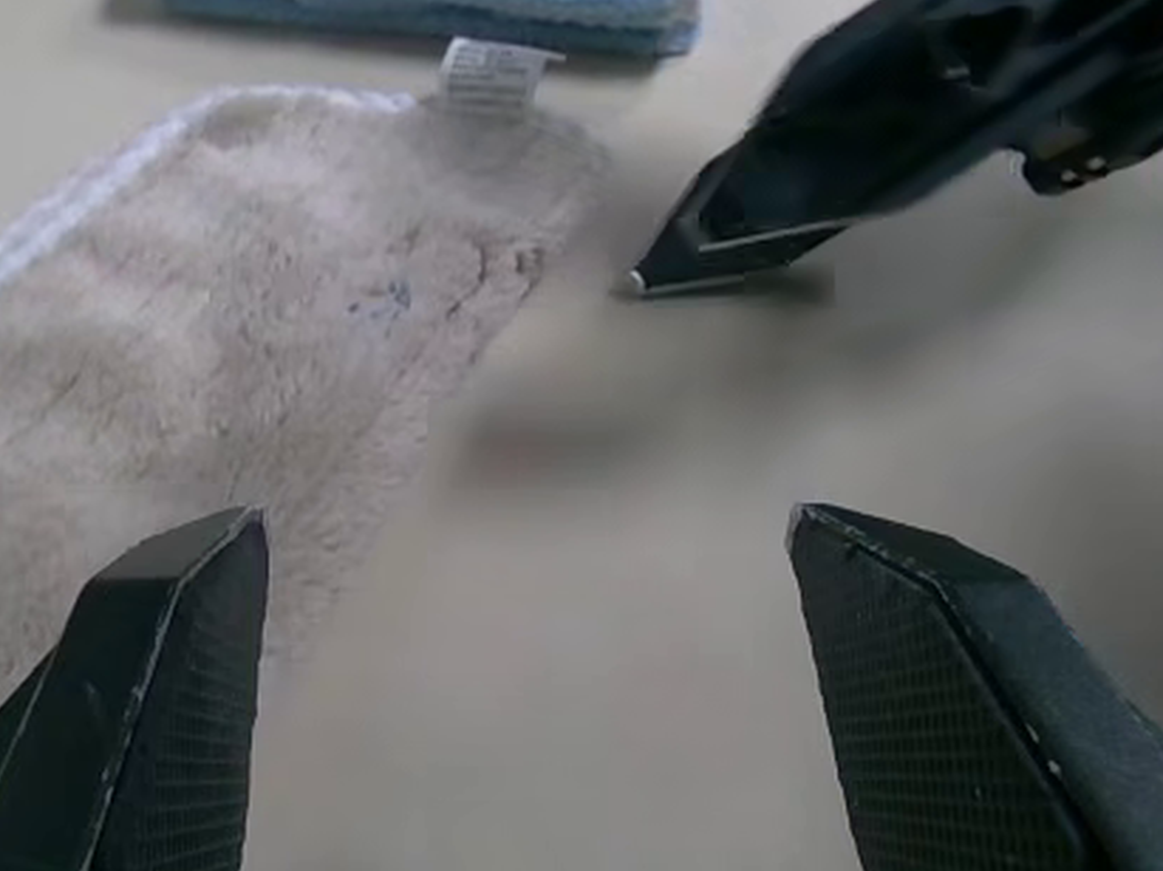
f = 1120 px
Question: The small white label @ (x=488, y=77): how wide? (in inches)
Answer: 0.6 in

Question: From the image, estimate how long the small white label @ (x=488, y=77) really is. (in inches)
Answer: 0.9 in

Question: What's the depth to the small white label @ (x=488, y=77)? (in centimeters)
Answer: 26.6 cm

